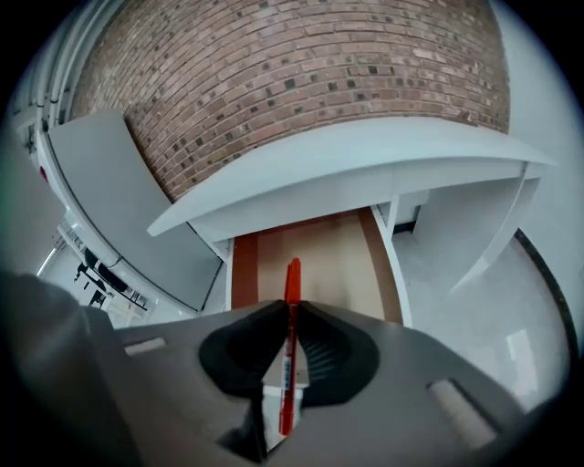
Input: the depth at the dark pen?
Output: No dark pen in view, so I can't say.
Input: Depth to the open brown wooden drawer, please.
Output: The depth is 11.8 in.
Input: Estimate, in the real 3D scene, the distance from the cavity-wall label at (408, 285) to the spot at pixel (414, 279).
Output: I can't tell, because I don't see any cavity-wall label.
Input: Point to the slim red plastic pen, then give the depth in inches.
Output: (289, 351), 3.7 in
